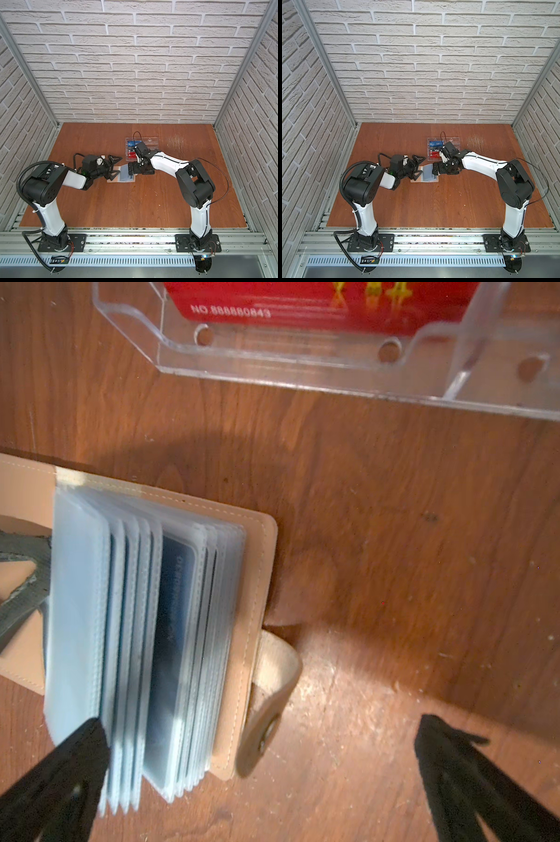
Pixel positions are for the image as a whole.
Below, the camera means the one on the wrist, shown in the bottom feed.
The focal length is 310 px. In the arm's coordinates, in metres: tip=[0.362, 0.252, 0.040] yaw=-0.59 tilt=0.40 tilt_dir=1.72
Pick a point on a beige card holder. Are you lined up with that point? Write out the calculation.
Beige card holder: pixel (260, 553)
Going straight down, the gripper lands at: (285, 689)
Error right in the image ≈ -0.009 m
Error up in the image ≈ 0.048 m
Image right, in the arm's axes = (cos(yaw), sin(yaw)) = (cos(-0.59), sin(-0.59)) = (0.831, -0.556)
Image up, in the arm's axes = (-sin(yaw), cos(yaw)) = (0.556, 0.831)
Move = error right × image right + error up × image up = -0.009 × (0.831, -0.556) + 0.048 × (0.556, 0.831) = (0.019, 0.045) m
New position = tip + move = (0.362, 0.252) + (0.019, 0.045) = (0.381, 0.297) m
Distance to move = √(0.019² + 0.045²) = 0.049 m
Lined up (within 0.02 m)? 0.049 ≥ 0.02, so no
